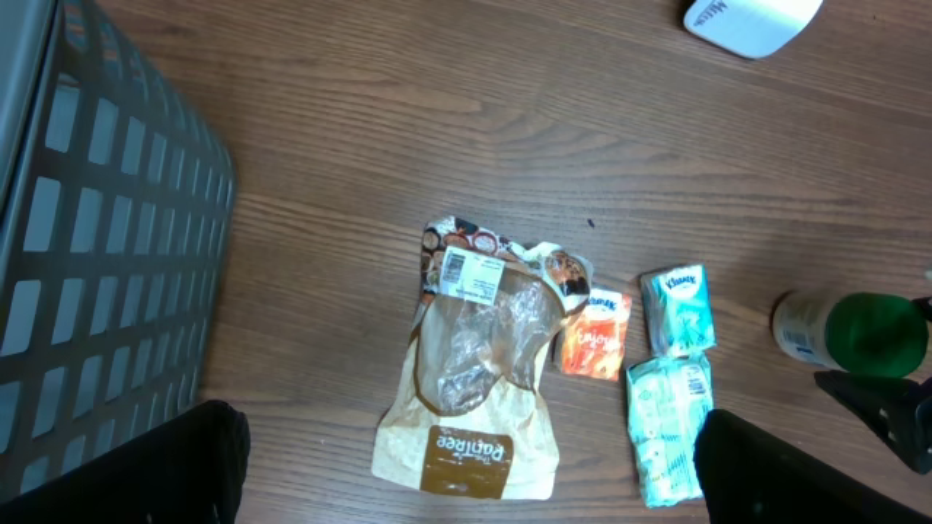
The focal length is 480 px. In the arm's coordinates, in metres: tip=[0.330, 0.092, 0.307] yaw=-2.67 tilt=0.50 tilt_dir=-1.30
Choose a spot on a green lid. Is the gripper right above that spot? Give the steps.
Green lid: pixel (875, 328)
Spot straight below the gripper: (428, 316)
Offset right in the image ≈ 0.330 m
Offset up in the image ≈ -0.004 m
Image right, in the arm's axes = (cos(yaw), sin(yaw)) = (cos(-2.67), sin(-2.67)) = (-0.891, -0.454)
Image up, in the arm's axes = (-sin(yaw), cos(yaw)) = (0.454, -0.891)
Move = offset right * image right + offset up * image up = 0.330 * (-0.891, -0.454) + (-0.004) * (0.454, -0.891) = (-0.296, -0.146) m
Target = tip + move = (0.330, 0.092) + (-0.296, -0.146) = (0.034, -0.054) m
Distance to move = sqrt((-0.296)^2 + (-0.146)^2) = 0.330 m
Lined up (within 0.02 m)? 0.330 >= 0.02, so no
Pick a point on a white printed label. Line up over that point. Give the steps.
White printed label: pixel (471, 277)
Spot straight below the gripper: (428, 316)
Offset right in the image ≈ 0.033 m
Offset up in the image ≈ 0.032 m
Image right, in the arm's axes = (cos(yaw), sin(yaw)) = (cos(-2.67), sin(-2.67)) = (-0.891, -0.454)
Image up, in the arm's axes = (-sin(yaw), cos(yaw)) = (0.454, -0.891)
Move = offset right * image right + offset up * image up = 0.033 * (-0.891, -0.454) + 0.032 * (0.454, -0.891) = (-0.015, -0.043) m
Target = tip + move = (0.330, 0.092) + (-0.015, -0.043) = (0.315, 0.049) m
Distance to move = sqrt((-0.015)^2 + (-0.043)^2) = 0.046 m
Already lined up (within 0.02 m)? 0.046 >= 0.02, so no
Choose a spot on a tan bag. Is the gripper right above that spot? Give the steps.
Tan bag: pixel (463, 437)
Spot straight below the gripper: (428, 316)
Offset right in the image ≈ 0.028 m
Offset up in the image ≈ -0.094 m
Image right, in the arm's axes = (cos(yaw), sin(yaw)) = (cos(-2.67), sin(-2.67)) = (-0.891, -0.454)
Image up, in the arm's axes = (-sin(yaw), cos(yaw)) = (0.454, -0.891)
Move = offset right * image right + offset up * image up = 0.028 * (-0.891, -0.454) + (-0.094) * (0.454, -0.891) = (-0.068, 0.071) m
Target = tip + move = (0.330, 0.092) + (-0.068, 0.071) = (0.262, 0.163) m
Distance to move = sqrt((-0.068)^2 + 0.071^2) = 0.098 m
Lined up (within 0.02 m)? 0.098 >= 0.02, so no
